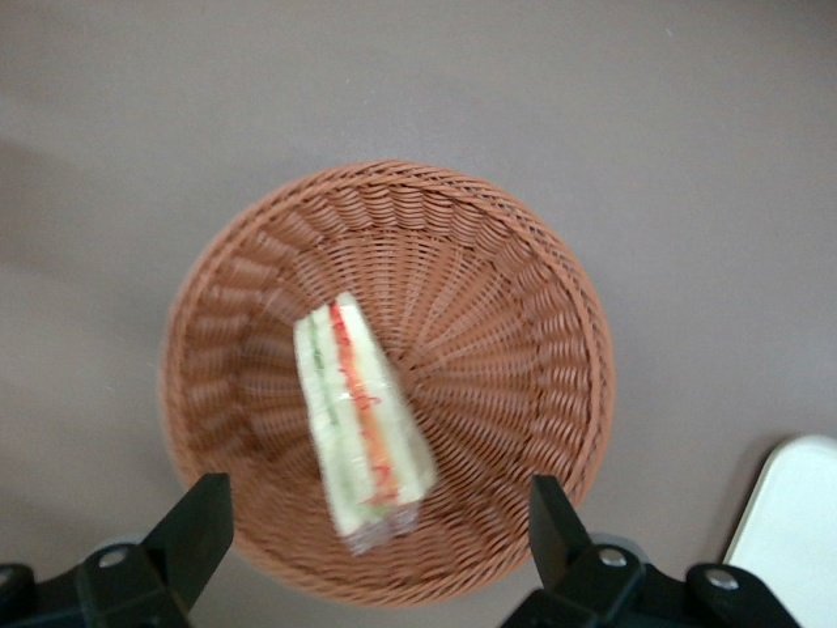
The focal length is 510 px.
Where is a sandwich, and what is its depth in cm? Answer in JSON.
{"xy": [360, 419], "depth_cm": 28.7}
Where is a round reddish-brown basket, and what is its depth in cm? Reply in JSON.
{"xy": [523, 327], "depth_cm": 36.6}
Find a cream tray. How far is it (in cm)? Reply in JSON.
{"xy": [798, 523], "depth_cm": 39.8}
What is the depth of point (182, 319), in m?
0.317
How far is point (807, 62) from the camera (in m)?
0.367
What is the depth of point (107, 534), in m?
0.384
